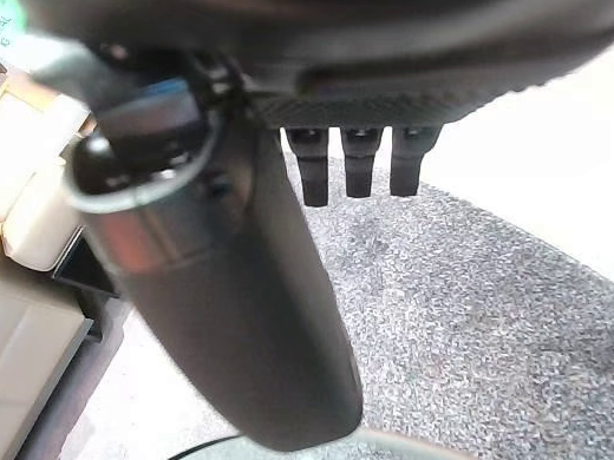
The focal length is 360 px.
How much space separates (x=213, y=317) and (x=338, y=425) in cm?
5.1

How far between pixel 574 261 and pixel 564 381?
0.109 metres

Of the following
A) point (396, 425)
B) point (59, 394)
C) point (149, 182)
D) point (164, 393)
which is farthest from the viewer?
point (59, 394)

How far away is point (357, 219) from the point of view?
53.7 cm

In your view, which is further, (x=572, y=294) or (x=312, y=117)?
(x=572, y=294)

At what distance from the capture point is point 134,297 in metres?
0.066

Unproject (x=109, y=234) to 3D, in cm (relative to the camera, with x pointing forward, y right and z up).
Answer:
(5.9, -3.2, -0.1)

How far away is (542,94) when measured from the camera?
1.376ft

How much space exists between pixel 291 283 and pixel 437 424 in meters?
0.346

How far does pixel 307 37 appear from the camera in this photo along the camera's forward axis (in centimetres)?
5.1

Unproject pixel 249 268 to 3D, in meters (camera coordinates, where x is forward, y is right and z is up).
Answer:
(0.065, -0.010, -0.007)

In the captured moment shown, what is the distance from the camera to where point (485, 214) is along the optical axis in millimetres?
398

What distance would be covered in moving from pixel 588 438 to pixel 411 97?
0.335m

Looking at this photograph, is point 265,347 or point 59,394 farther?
point 59,394

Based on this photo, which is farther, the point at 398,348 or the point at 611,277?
the point at 398,348

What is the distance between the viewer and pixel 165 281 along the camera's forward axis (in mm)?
62

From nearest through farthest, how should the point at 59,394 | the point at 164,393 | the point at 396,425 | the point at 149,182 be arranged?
the point at 149,182, the point at 396,425, the point at 164,393, the point at 59,394

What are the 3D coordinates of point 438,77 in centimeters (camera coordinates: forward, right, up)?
(5.7, 2.2, 2.5)

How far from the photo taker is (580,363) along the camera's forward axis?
0.283 meters

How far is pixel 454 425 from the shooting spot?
1.081ft

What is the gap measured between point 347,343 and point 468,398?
30.3cm

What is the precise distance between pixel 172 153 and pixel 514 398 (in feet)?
1.174

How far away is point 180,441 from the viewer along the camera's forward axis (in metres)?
0.563
